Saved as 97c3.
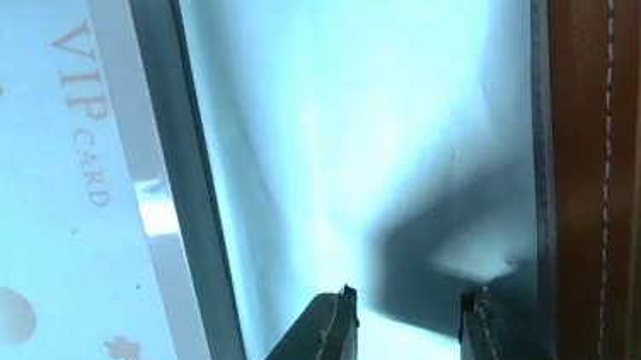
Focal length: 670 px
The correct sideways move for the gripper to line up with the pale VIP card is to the left.
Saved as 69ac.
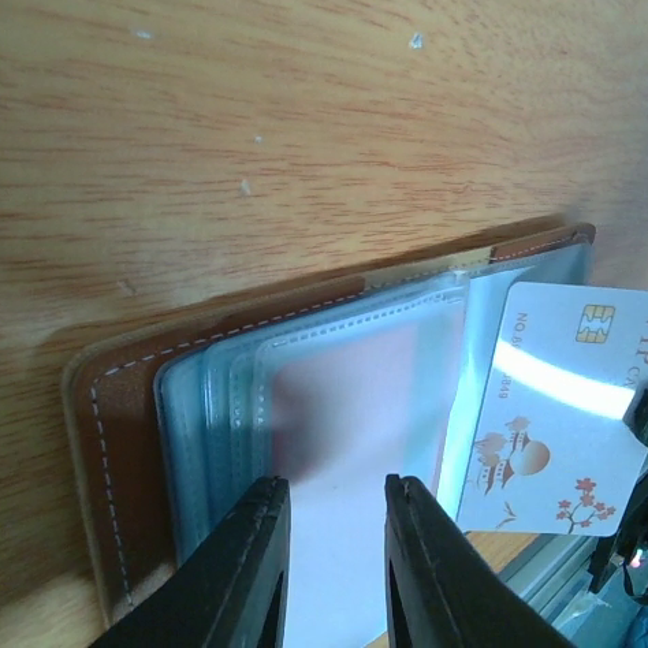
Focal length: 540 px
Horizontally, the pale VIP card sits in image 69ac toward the right.
